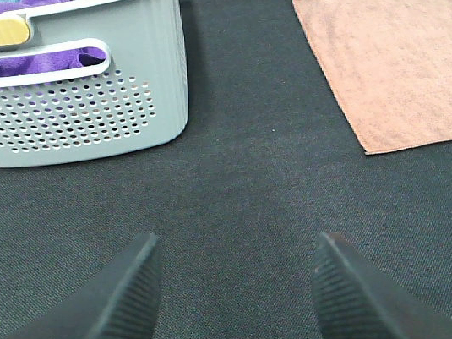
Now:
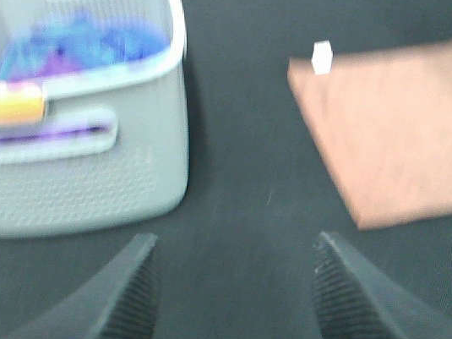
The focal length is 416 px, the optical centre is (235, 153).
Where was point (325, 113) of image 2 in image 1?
[332, 42]
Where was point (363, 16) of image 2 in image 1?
out of view
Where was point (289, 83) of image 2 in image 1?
[295, 11]
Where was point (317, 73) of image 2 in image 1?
[324, 0]
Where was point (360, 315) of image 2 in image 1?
on the gripper
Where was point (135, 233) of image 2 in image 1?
[136, 163]
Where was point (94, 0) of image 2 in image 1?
out of view
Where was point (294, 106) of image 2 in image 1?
[299, 34]
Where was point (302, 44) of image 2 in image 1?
out of view
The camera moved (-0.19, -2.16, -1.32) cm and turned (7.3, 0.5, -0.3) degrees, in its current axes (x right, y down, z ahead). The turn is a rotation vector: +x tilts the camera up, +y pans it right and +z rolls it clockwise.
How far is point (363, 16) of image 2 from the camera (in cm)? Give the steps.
Match in image 1: out of view, so can't triangulate
Estimated depth ≈ 86.4 cm
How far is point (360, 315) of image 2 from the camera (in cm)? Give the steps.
Match in image 1: it moves with the camera, so can't triangulate
Estimated depth ≈ 8.5 cm
